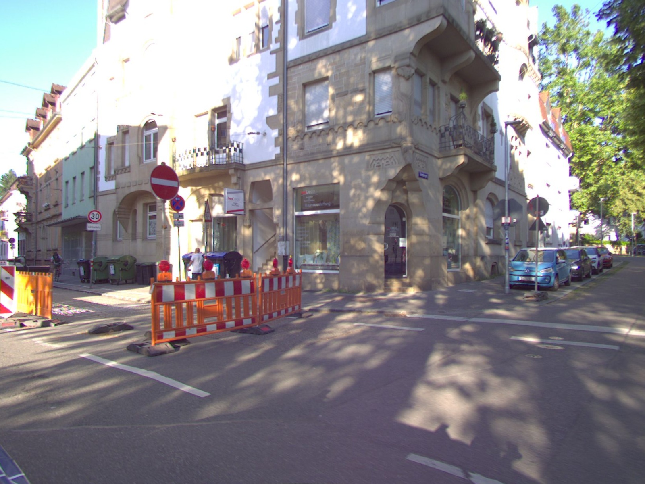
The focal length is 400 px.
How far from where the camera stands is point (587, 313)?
385 inches

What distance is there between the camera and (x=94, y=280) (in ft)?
67.0

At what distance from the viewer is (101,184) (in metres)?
23.1

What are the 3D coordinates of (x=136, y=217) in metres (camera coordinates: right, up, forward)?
(-9.98, 1.29, 21.05)

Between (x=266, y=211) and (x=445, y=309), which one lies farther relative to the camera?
(x=266, y=211)

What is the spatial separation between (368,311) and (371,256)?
3370 mm

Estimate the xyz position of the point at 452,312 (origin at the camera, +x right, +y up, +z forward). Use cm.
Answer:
(334, -177, 1057)

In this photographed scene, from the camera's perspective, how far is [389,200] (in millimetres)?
13597

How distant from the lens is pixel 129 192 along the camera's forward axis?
20.1 metres

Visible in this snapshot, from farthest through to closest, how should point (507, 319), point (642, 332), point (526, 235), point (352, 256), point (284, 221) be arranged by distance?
point (526, 235), point (284, 221), point (352, 256), point (507, 319), point (642, 332)

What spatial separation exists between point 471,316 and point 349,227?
17.7ft

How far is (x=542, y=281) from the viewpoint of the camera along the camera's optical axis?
14.0 m

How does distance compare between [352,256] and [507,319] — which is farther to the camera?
[352,256]

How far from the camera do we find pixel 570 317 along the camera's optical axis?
9201mm

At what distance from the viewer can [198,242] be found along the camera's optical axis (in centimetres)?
1879

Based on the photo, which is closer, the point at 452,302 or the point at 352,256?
the point at 452,302

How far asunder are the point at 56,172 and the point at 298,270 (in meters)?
27.3

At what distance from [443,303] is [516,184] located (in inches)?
552

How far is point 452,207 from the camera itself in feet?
57.5

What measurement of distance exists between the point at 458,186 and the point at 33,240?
39.9 m

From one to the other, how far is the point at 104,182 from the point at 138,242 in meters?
5.24

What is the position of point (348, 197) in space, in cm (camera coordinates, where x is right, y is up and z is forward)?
(89, 151, 1403)

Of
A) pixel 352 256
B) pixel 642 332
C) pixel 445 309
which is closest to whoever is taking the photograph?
pixel 642 332
